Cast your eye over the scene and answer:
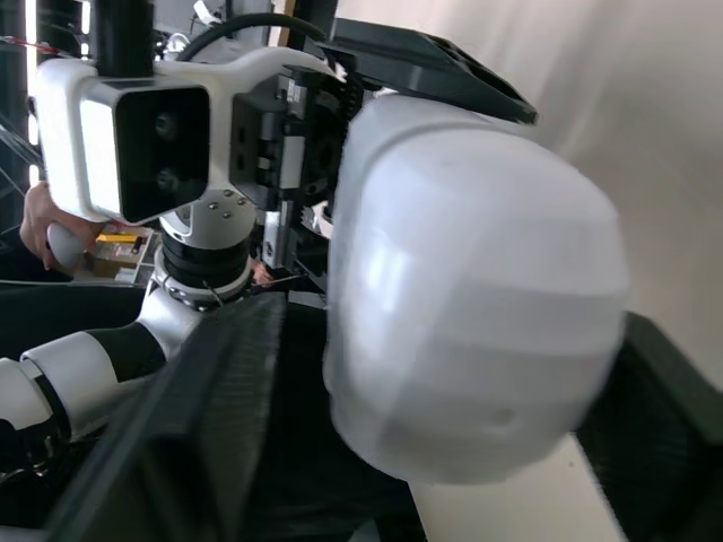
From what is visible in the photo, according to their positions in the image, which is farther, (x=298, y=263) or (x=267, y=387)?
(x=298, y=263)

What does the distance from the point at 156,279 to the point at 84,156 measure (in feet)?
0.67

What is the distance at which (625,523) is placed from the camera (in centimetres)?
6.8

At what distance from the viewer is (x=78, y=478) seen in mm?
57

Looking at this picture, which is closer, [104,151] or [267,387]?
[267,387]

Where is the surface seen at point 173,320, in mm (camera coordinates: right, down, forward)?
(-138, 35, 321)

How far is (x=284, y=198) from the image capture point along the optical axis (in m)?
0.17

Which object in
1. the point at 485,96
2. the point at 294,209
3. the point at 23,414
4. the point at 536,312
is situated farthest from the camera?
the point at 23,414

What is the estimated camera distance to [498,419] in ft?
0.22

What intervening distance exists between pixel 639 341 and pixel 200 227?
0.26 metres

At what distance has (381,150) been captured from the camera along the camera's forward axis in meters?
0.08

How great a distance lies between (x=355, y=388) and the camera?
7.7cm

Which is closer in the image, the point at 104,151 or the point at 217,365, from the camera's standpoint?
the point at 217,365

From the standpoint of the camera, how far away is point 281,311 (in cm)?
9.0

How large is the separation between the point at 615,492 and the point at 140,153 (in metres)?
0.15

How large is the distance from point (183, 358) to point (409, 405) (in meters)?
0.04

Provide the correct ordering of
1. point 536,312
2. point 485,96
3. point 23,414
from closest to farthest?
point 536,312
point 485,96
point 23,414

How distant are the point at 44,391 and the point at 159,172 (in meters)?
0.20

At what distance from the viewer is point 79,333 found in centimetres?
30.0

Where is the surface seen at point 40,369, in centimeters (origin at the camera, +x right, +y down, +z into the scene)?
(-20.1, 6.1, 27.2)

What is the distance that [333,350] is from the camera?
0.09m

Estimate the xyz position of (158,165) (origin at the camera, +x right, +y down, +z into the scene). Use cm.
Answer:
(-6.7, -3.5, 14.4)

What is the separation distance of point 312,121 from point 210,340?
0.11m
